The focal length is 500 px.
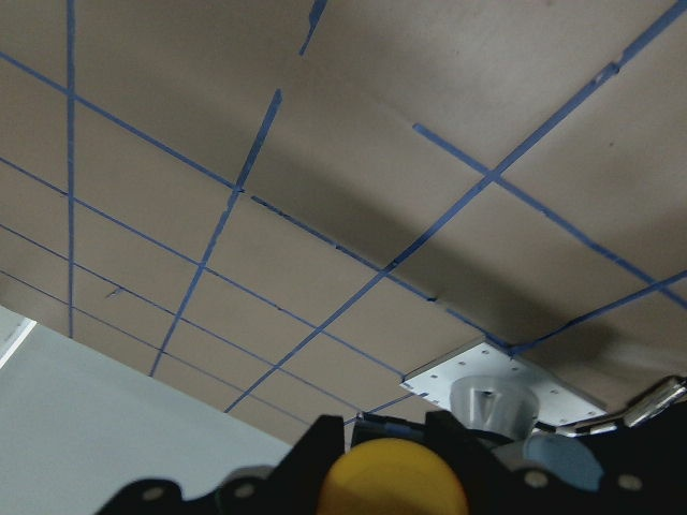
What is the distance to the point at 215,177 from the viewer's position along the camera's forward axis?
680mm

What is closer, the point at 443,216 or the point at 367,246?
the point at 443,216

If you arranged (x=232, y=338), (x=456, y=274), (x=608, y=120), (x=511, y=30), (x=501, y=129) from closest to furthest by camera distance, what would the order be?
(x=511, y=30)
(x=608, y=120)
(x=501, y=129)
(x=456, y=274)
(x=232, y=338)

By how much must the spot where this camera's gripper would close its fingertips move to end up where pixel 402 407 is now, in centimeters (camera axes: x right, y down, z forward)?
(11.0, 26.7, 92.2)

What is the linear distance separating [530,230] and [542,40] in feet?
0.75

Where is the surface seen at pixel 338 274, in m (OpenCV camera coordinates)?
(-0.011, 0.025, 0.767)

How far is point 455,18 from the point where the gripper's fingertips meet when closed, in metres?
0.38

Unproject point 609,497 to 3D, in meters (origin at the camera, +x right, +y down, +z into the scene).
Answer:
(0.053, 0.048, 0.100)

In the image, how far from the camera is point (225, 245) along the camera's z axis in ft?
2.61

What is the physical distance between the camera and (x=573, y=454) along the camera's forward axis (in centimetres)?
63.3

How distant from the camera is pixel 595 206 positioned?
0.53 meters

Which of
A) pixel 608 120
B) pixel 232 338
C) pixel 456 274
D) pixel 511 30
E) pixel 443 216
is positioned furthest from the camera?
pixel 232 338

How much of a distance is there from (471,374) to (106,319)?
2.820 feet

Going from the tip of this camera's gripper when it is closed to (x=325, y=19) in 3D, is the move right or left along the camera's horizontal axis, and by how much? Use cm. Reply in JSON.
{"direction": "left", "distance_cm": 3.0}

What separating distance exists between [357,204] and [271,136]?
136 millimetres

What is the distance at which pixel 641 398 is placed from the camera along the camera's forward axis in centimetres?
78.2

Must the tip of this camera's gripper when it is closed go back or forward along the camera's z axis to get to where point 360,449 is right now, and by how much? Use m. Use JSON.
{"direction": "back", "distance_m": 0.034}

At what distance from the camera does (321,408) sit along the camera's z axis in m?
1.23

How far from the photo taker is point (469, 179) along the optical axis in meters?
0.56

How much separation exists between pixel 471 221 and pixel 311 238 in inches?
9.18

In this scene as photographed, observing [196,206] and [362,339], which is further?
[362,339]

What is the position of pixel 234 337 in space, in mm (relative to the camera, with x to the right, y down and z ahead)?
(-236, 170, 1060)

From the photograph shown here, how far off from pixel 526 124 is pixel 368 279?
34.6cm

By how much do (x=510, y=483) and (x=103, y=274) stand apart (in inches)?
41.25

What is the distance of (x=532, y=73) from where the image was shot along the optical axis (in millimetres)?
443

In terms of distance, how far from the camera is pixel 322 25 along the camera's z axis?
0.47m

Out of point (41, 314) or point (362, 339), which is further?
point (41, 314)
